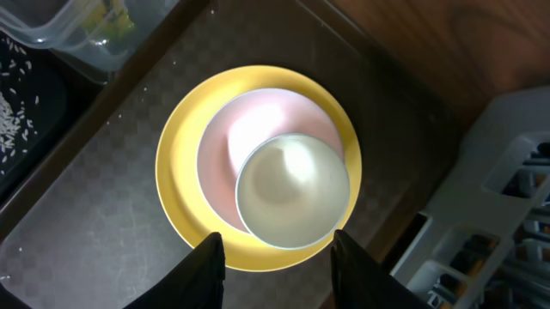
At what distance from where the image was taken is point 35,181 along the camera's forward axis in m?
0.241

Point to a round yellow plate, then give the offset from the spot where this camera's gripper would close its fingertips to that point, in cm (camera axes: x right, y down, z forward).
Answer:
(180, 197), offset (-8.6, 0.7, 16.6)

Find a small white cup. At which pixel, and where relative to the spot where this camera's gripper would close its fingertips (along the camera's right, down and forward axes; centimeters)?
(292,189), offset (1.9, -0.2, 16.0)

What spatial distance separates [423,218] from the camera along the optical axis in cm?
26.8

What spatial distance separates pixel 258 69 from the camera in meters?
0.253

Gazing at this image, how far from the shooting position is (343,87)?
0.280 m

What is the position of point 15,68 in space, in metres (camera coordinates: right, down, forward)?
(-0.232, -0.077, 0.249)

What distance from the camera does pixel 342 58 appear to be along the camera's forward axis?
281 millimetres

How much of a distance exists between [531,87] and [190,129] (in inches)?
14.44

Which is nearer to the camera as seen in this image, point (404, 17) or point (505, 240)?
point (505, 240)

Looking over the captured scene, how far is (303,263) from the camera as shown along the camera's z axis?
275mm

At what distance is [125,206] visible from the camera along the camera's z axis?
25.9 cm

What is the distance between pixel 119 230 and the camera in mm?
259

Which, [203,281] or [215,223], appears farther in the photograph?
[215,223]

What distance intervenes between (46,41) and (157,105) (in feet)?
0.351

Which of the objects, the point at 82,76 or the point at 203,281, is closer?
the point at 203,281

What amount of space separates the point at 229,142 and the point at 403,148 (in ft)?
0.578

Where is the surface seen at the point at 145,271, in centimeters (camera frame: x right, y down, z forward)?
(-11.9, 11.2, 26.1)

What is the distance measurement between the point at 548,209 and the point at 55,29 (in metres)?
0.333

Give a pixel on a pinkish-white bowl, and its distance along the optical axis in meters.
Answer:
[241, 136], 0.260 meters
